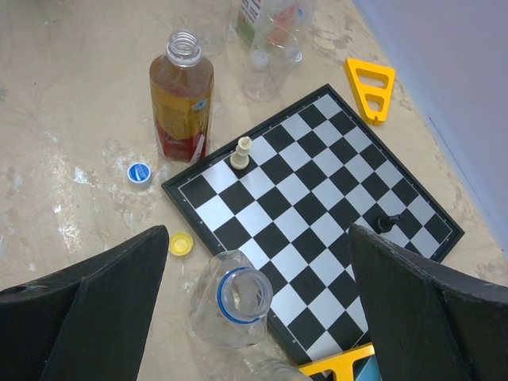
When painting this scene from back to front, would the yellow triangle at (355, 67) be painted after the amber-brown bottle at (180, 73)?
no
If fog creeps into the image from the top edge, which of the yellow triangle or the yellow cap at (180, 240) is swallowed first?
the yellow triangle
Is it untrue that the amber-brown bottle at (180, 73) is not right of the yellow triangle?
no
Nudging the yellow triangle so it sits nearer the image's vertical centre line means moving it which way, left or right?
left
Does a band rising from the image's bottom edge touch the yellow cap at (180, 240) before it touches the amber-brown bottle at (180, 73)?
yes
